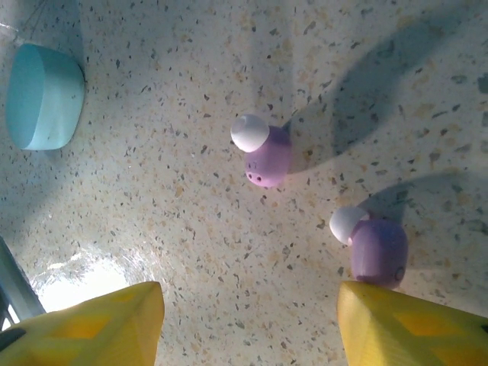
estimated width of the pale blue case: 4.1 centimetres
